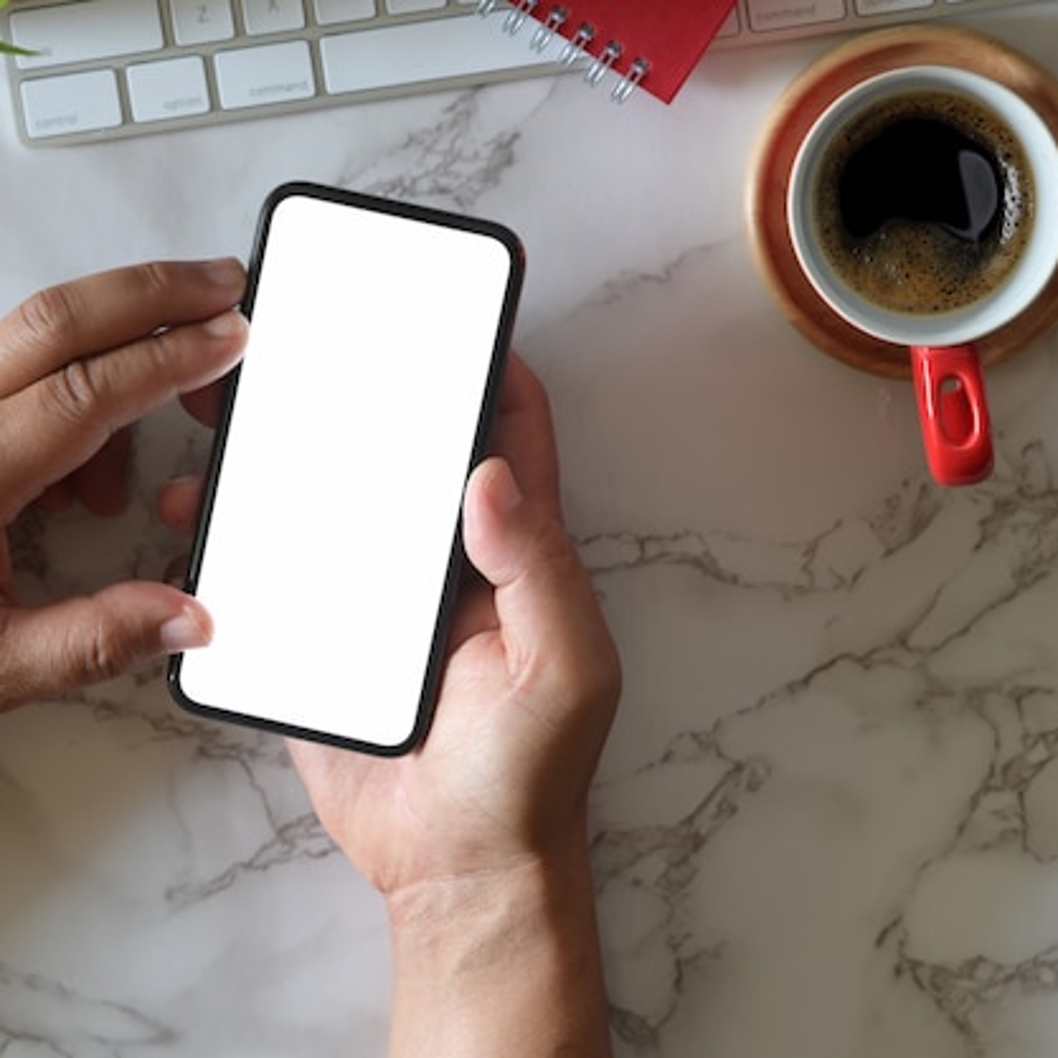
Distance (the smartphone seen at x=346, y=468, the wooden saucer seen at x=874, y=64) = 19.6 centimeters
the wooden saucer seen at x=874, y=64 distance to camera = 69.3 centimeters
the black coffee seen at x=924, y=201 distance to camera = 69.0 centimeters
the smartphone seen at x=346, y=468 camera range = 68.4 centimeters
